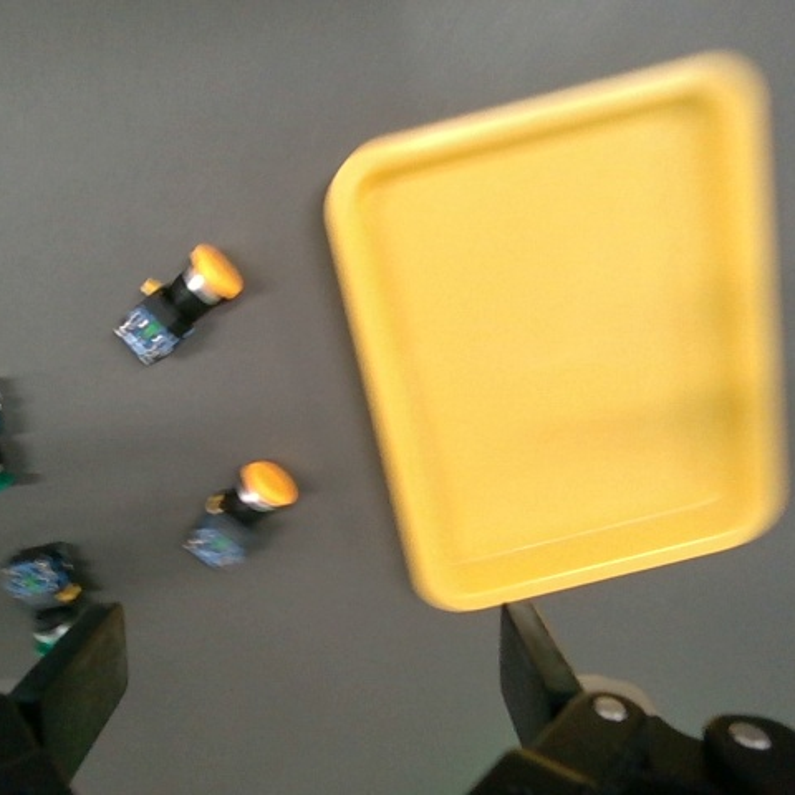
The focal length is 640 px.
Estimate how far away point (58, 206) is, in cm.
41.2
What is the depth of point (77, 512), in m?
0.47
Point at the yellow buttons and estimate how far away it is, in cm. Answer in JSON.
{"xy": [214, 272], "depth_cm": 39.9}
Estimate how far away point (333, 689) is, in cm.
53.0
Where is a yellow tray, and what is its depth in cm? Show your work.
Location: (570, 330)
Edge pixels: (531, 99), (645, 569)
Size in the image = sqrt((645 - 531)^2 + (569 - 99)^2) = 484 px
Physical size: about 34.0 cm
Depth = focal length * physical size / size in the image = 640 * 34.0 / 484 = 45.0 cm
